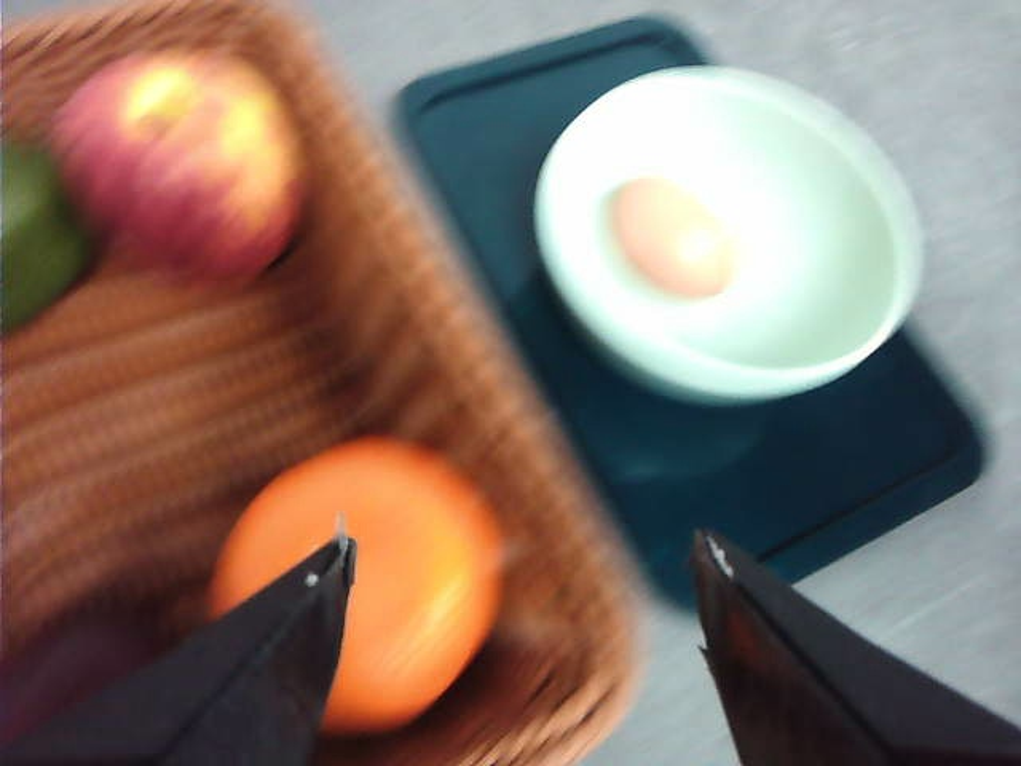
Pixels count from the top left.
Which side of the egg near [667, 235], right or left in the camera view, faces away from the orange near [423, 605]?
Right.
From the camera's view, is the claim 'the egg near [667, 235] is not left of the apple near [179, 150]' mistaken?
No.
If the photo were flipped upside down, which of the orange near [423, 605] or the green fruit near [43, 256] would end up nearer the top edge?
The orange.
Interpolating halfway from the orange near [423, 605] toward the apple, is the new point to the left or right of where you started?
Left.
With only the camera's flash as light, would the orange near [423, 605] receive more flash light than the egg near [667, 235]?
Yes.
